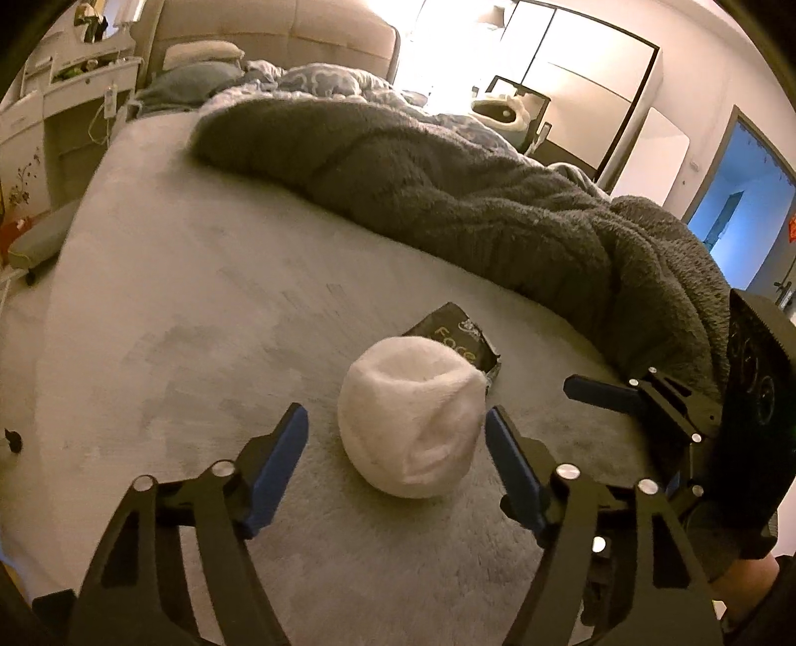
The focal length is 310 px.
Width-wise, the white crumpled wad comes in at 2 inches.
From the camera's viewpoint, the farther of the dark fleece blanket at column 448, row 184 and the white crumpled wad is the dark fleece blanket.
